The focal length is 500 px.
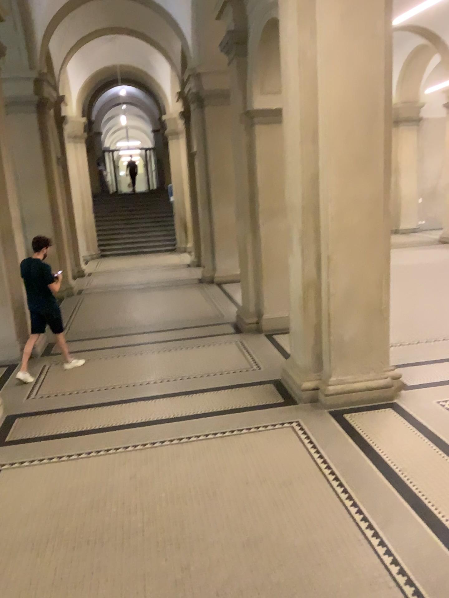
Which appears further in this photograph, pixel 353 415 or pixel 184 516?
pixel 353 415

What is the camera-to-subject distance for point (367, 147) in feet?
14.9

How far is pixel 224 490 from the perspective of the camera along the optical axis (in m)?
3.69

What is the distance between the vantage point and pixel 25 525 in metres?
3.43

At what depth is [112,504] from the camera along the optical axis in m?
3.61

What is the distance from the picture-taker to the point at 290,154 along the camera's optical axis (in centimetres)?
477

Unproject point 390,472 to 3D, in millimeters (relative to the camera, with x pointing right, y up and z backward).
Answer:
(1260, -1334, -3787)

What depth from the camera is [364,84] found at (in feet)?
14.4

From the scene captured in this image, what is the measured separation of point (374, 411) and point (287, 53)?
3.50 meters

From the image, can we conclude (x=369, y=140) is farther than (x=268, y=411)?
No

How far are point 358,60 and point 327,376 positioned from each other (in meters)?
2.93

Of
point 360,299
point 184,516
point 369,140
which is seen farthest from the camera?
point 360,299

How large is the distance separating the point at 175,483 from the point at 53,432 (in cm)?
152

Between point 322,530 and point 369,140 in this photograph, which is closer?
point 322,530

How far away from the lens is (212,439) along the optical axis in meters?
4.44

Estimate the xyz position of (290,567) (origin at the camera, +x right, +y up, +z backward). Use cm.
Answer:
(38, -159, -291)

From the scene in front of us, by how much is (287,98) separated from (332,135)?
2.03 ft

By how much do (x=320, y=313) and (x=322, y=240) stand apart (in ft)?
2.34

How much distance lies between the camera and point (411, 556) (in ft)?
9.68

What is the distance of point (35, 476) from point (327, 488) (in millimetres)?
2329

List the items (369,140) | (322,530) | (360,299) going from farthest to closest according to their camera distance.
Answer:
1. (360,299)
2. (369,140)
3. (322,530)

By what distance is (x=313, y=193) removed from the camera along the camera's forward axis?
4.66 metres

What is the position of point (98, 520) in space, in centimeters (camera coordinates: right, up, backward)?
(-88, -155, -344)
